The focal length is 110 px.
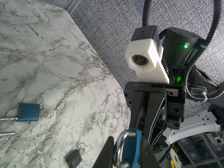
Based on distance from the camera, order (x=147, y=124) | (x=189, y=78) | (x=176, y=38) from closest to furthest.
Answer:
(x=147, y=124)
(x=176, y=38)
(x=189, y=78)

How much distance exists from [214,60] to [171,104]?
2.003ft

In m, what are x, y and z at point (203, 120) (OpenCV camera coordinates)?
(0.334, 0.124, 0.343)

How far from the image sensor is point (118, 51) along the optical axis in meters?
0.680

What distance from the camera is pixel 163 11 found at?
0.524m

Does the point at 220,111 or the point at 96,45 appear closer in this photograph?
the point at 220,111

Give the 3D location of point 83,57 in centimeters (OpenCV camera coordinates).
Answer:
(-13.1, -12.0, 53.2)

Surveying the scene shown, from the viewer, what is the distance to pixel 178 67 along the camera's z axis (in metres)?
0.191

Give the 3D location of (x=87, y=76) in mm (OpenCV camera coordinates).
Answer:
(-104, -29, 482)

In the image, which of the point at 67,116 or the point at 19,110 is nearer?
the point at 19,110

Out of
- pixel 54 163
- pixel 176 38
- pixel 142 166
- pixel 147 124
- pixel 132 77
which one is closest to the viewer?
pixel 142 166

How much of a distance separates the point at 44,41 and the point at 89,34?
353 mm

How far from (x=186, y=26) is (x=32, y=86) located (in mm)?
696

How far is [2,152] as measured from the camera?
21.6cm

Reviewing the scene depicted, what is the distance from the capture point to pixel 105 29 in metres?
0.661

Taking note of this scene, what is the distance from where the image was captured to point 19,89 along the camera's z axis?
281 millimetres

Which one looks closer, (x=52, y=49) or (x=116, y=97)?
(x=52, y=49)

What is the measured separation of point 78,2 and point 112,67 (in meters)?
0.409

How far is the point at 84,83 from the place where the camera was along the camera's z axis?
44.9cm

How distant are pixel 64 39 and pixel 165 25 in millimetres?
513

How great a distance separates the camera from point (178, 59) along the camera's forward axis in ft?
0.590

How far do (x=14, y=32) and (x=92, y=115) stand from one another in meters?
0.326

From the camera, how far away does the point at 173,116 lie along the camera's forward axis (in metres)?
0.163
